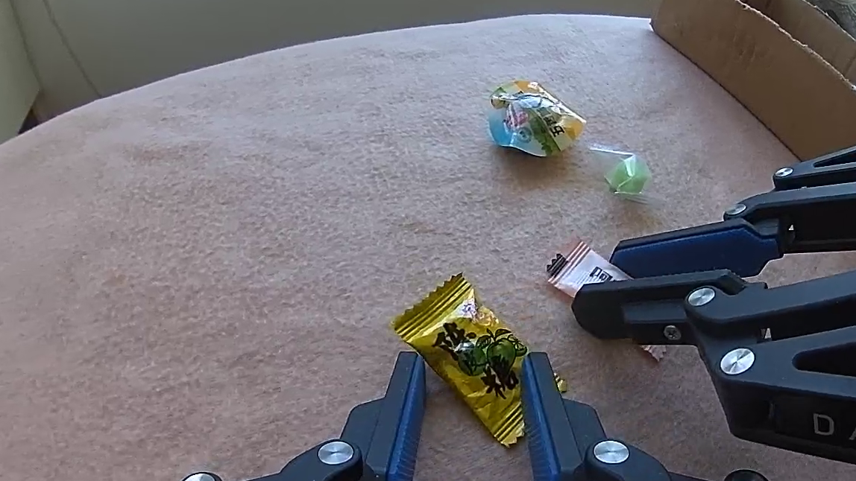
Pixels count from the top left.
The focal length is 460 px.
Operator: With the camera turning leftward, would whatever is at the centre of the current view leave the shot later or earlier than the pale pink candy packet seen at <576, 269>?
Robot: later
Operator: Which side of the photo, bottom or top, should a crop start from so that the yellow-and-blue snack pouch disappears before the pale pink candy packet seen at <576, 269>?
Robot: top
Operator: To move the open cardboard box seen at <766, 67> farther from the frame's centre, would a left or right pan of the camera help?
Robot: left
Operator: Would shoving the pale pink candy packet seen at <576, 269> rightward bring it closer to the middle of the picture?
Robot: no
